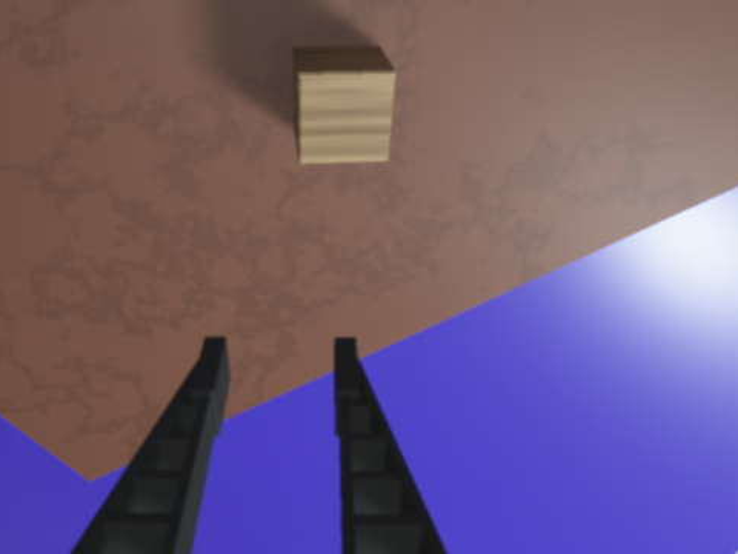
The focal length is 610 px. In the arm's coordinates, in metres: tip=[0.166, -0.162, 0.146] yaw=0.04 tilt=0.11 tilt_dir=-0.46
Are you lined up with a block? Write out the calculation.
Block: pixel (342, 103)
Going straight down, the gripper lands at: (266, 97)
Error right in the image ≈ 0.029 m
Error up in the image ≈ 0.010 m
Image right, in the arm's axes = (cos(yaw), sin(yaw)) = (cos(0.04), sin(0.04)) = (0.999, 0.040)
Image up, in the arm's axes = (-sin(yaw), cos(yaw)) = (-0.040, 0.999)
Move = error right · image right + error up · image up = 0.029 · (0.999, 0.040) + 0.010 · (-0.040, 0.999) = (0.029, 0.011) m
New position = tip + move = (0.166, -0.162) + (0.029, 0.011) = (0.195, -0.151) m
Distance to move = √(0.029² + 0.011²) = 0.031 m
Lined up (within 0.02 m)? 0.031 ≥ 0.02, so no
